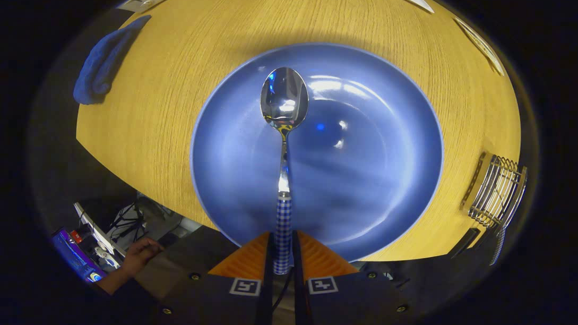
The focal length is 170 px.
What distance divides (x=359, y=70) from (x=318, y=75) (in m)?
0.033

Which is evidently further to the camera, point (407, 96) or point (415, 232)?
point (415, 232)

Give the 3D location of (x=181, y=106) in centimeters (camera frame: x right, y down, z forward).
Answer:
(-10.8, -6.5, 14.3)

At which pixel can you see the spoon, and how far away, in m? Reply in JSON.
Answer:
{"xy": [283, 126], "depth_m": 0.122}

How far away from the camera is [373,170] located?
0.135m

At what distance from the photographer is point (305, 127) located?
13.2 cm

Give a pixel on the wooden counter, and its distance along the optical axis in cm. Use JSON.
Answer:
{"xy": [195, 73], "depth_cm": 13.4}

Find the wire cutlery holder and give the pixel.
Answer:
(495,189)

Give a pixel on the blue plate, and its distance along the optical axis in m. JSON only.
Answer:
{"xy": [376, 168], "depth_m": 0.134}

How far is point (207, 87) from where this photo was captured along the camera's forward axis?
13.8 cm

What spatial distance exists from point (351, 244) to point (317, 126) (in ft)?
0.412

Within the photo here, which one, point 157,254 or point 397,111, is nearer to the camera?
point 397,111

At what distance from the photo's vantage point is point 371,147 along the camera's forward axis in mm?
131

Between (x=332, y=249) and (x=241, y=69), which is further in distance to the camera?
(x=332, y=249)

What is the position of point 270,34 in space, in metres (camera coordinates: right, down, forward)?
(-0.016, -0.138, 0.120)

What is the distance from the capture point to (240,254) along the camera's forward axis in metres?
0.098

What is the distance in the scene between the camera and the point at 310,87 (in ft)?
0.400

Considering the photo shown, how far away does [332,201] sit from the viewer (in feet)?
0.469

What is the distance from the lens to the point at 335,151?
0.134 metres

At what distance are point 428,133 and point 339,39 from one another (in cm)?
12.3

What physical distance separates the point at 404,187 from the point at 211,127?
0.563ft
